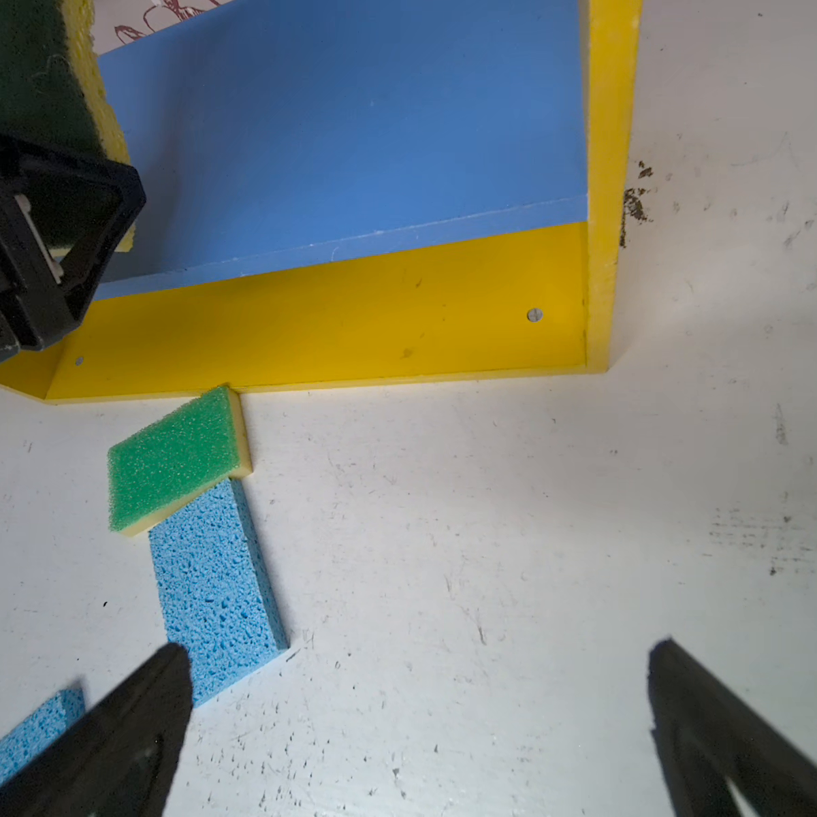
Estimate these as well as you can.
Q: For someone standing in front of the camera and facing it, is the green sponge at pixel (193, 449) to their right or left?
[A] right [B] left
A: A
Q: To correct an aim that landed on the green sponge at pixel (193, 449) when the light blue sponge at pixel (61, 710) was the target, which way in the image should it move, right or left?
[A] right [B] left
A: B
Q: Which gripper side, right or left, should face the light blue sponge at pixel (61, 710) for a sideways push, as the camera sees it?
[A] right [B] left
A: B
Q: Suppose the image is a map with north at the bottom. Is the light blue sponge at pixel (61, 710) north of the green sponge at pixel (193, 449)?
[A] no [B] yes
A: B
